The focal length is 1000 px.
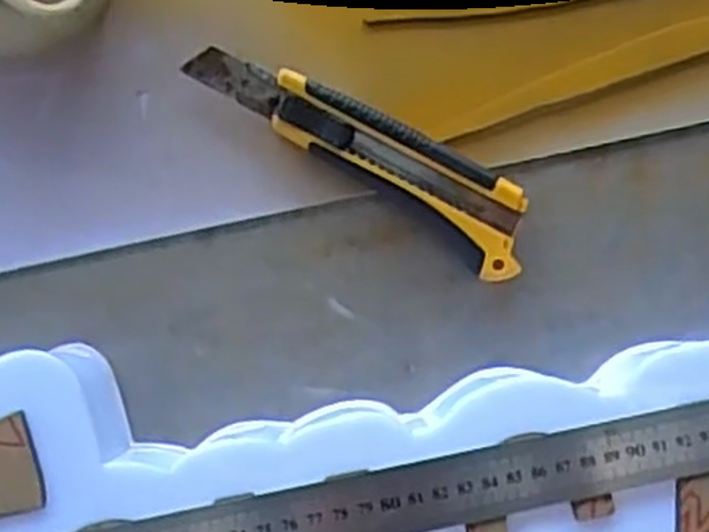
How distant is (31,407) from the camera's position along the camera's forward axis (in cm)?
39.6

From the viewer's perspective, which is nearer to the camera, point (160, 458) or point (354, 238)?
point (160, 458)

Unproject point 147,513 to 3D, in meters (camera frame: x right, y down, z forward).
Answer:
(-0.081, 0.097, 0.395)

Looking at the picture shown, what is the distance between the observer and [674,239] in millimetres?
464

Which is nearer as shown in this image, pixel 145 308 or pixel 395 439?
pixel 395 439

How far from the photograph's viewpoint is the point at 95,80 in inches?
18.45

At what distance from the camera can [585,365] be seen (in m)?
0.459

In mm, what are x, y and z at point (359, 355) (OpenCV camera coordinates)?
(3, 41, 463)

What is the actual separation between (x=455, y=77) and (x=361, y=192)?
74 millimetres

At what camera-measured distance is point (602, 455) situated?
0.395m

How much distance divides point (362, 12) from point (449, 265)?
0.411ft

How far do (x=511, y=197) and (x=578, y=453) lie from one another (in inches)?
4.58

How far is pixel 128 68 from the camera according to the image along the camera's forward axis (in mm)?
466

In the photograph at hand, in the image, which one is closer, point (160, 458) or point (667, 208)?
point (160, 458)

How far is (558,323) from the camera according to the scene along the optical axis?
462 millimetres

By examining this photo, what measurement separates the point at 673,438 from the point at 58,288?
27.8cm

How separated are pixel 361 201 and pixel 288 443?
12.4 centimetres

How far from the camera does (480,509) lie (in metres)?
0.393

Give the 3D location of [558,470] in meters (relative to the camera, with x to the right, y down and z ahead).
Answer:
(0.081, 0.081, 0.395)

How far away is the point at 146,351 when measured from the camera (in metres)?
0.462

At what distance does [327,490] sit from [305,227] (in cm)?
12.9
